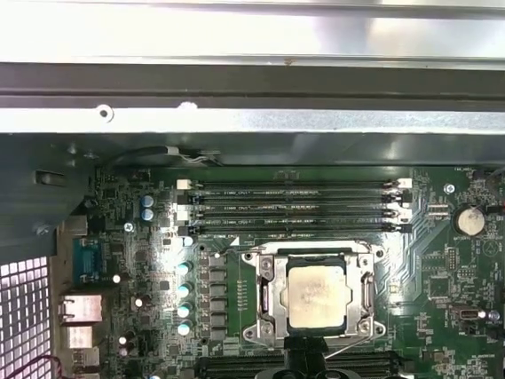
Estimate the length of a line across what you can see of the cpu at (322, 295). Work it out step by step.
True size: about 4.6 cm
Edge pixels: (287, 295), (351, 295)
Size in pixels = 351 - 287 = 64 px
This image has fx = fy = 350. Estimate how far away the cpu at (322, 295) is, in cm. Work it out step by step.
Depth = focal length * true size / size in pixels = 350 * 4.6 / 64 = 25.2 cm
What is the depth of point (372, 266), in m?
0.252
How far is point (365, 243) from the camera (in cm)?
25.3
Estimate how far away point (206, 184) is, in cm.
24.6
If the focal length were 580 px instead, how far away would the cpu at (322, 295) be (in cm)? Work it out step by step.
Depth = focal length * true size / size in pixels = 580 * 4.6 / 64 = 41.7 cm
